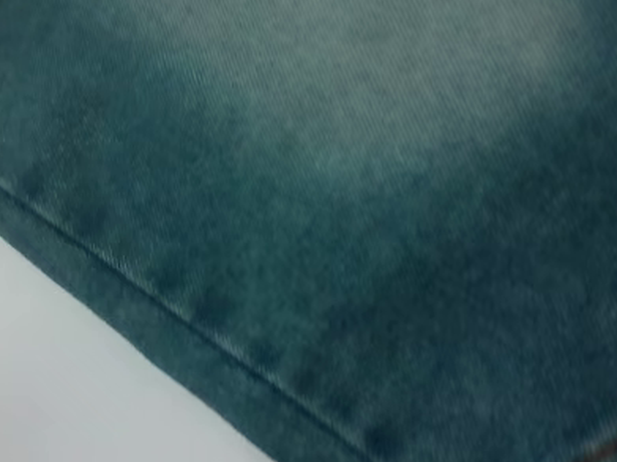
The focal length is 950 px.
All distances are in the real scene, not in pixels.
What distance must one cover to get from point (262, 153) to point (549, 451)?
0.323 ft

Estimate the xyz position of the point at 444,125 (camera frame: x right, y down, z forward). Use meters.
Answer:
(0.032, -0.025, 0.229)

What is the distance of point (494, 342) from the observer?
8.52 inches

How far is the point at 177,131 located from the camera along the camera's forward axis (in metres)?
0.255

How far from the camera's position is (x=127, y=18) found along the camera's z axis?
10.54 inches

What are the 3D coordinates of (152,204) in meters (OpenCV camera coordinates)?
(-0.042, -0.007, 0.254)

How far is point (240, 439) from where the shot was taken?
23.7 cm

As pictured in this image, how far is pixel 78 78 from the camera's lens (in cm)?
27.1

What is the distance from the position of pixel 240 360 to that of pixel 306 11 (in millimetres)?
91

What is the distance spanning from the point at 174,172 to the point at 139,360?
5.1cm

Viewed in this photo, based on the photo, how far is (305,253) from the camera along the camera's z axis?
0.775 ft

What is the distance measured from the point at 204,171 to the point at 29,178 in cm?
5.6

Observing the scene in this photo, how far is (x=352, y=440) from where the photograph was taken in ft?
0.729

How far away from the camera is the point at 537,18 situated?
226mm

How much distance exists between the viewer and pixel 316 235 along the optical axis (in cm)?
23.6

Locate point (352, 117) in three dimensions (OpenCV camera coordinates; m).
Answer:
(0.011, -0.028, 0.238)

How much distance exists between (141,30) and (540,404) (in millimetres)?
145

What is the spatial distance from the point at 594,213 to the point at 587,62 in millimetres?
35
